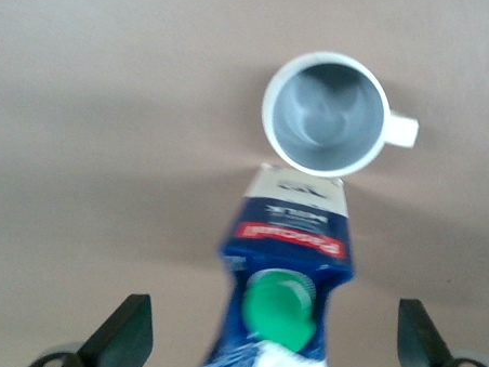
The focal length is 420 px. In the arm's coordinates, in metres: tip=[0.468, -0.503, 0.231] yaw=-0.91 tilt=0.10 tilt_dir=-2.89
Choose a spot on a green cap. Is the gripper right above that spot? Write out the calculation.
Green cap: pixel (278, 298)
Where the gripper would land: (286, 264)
Error right in the picture ≈ -0.003 m
Error up in the picture ≈ -0.013 m
Picture right, in the arm's axes = (cos(yaw), sin(yaw)) = (cos(-0.91), sin(-0.91)) = (0.614, -0.790)
Picture up, in the arm's axes = (-sin(yaw), cos(yaw)) = (0.790, 0.614)
Move = error right · picture right + error up · picture up = -0.003 · (0.614, -0.790) + (-0.013) · (0.790, 0.614) = (-0.012, -0.006) m
Goal = tip + move = (0.468, -0.503) + (-0.012, -0.006) = (0.456, -0.509) m
Distance to move = √((-0.012)² + (-0.006)²) = 0.013 m
Lined up (within 0.02 m)? 0.013 < 0.02, so yes
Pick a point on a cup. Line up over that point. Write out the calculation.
Cup: pixel (328, 119)
Where the gripper would land: (286, 264)
Error right in the picture ≈ 0.026 m
Error up in the picture ≈ 0.062 m
Picture right, in the arm's axes = (cos(yaw), sin(yaw)) = (cos(-0.91), sin(-0.91)) = (0.614, -0.790)
Picture up, in the arm's axes = (-sin(yaw), cos(yaw)) = (0.790, 0.614)
Move = error right · picture right + error up · picture up = 0.026 · (0.614, -0.790) + 0.062 · (0.790, 0.614) = (0.065, 0.018) m
Goal = tip + move = (0.468, -0.503) + (0.065, 0.018) = (0.533, -0.485) m
Distance to move = √(0.065² + 0.018²) = 0.067 m
Lined up already (within 0.02 m)? 0.067 ≥ 0.02, so no
